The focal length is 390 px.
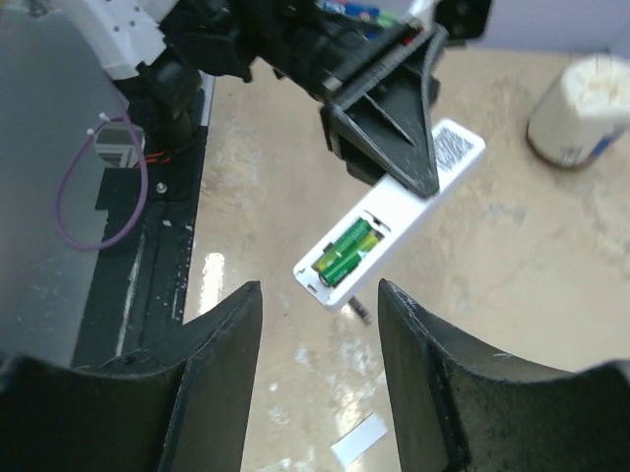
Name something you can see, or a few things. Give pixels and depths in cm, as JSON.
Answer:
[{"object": "remote control", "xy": [394, 221], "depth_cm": 23.7}]

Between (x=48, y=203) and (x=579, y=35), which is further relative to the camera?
(x=579, y=35)

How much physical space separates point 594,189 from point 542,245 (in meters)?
0.148

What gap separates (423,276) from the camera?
504 millimetres

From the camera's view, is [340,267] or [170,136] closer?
[340,267]

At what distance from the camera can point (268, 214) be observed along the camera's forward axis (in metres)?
0.520

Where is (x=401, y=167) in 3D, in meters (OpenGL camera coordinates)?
(0.049, 0.046, -0.242)

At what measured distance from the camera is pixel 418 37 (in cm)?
25.8

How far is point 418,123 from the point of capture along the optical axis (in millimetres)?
252

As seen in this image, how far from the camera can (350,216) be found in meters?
0.243

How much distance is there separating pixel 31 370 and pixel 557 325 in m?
0.570

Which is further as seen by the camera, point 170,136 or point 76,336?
point 170,136

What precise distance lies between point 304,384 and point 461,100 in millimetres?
515

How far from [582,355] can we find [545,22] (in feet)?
1.926

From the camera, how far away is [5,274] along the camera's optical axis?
1.469 feet

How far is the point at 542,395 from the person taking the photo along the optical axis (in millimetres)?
43

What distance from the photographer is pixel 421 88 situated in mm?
254

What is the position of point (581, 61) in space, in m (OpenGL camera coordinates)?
(0.362, 0.253, -0.536)
